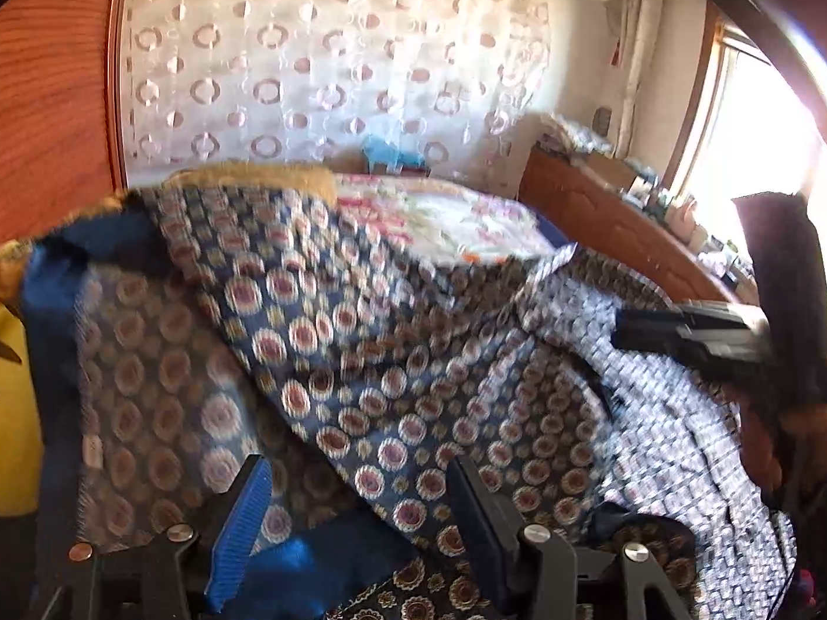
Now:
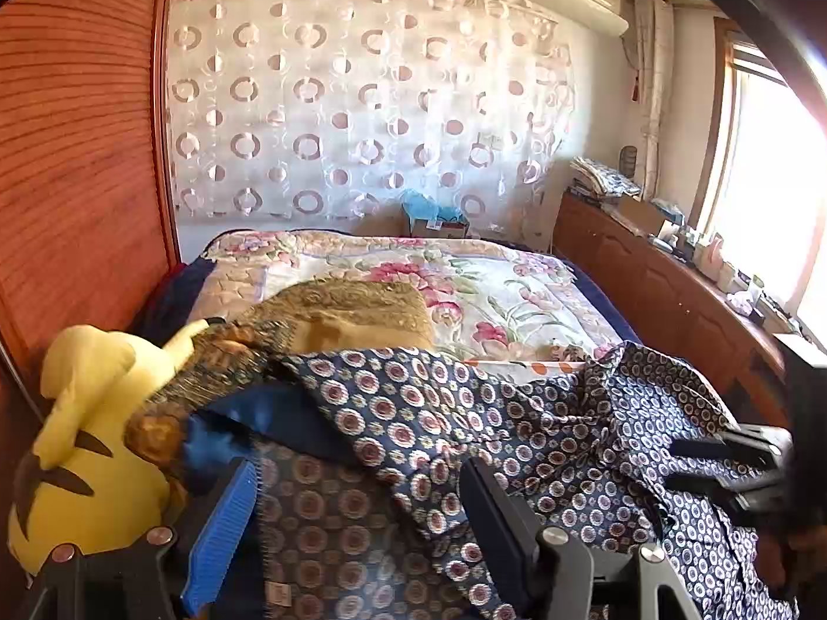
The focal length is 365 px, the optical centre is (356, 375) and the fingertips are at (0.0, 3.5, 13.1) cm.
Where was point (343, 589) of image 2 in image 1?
[159, 439]
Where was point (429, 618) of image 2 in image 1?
[290, 522]
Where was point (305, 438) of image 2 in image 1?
[137, 259]
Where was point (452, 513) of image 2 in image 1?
[305, 347]
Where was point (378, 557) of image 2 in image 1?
[201, 396]
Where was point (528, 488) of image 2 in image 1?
[434, 345]
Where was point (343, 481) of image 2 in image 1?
[168, 298]
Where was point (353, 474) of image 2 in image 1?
[178, 289]
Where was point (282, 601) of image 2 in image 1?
[96, 461]
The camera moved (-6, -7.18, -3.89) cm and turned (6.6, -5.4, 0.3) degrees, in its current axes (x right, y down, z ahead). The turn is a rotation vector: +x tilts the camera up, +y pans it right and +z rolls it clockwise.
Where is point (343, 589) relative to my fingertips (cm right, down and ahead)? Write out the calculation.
Same point in image 1: (159, 439)
Lens distortion: too large to triangulate
Estimated depth ≈ 17.0 cm
Right of the camera ≈ -0.7 cm
Down from the camera ≈ 11.4 cm
From the fingertips = (right, down, depth) - fingertips = (-0.7, 11.4, 17.0) - (0.0, 3.5, 13.1) = (-0.7, 7.9, 3.9) cm
Would closing now pinch that exact spot? no
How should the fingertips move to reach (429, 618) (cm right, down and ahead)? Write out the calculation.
Same point in image 1: (290, 522)
Lens distortion: too large to triangulate
Estimated depth ≈ 18.0 cm
Right of the camera ≈ 4.4 cm
Down from the camera ≈ 14.6 cm
From the fingertips = (right, down, depth) - fingertips = (4.4, 14.6, 18.0) - (0.0, 3.5, 13.1) = (4.4, 11.1, 4.9) cm
Would closing now pinch that exact spot? no
